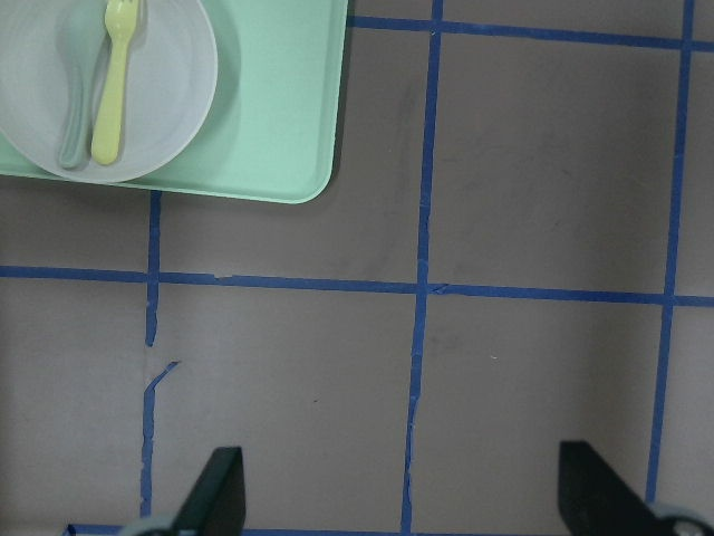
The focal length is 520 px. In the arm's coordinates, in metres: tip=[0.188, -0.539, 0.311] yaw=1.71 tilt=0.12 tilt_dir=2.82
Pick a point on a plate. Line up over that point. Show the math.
Plate: at (172, 77)
Going straight down, the gripper lands at: (357, 334)
Error right in the picture ≈ -0.159 m
Error up in the picture ≈ 0.233 m
Picture right, in the arm's axes = (cos(yaw), sin(yaw)) = (cos(1.71), sin(1.71)) = (-0.139, 0.990)
Picture up, in the arm's axes = (-sin(yaw), cos(yaw)) = (-0.990, -0.139)
Move = error right · picture right + error up · picture up = -0.159 · (-0.139, 0.990) + 0.233 · (-0.990, -0.139) = (-0.209, -0.190) m
Target = tip + move = (0.188, -0.539) + (-0.209, -0.190) = (-0.021, -0.729) m
Distance to move = √((-0.209)² + (-0.190)²) = 0.282 m
Lined up before the move (within 0.02 m)? 0.282 ≥ 0.02, so no
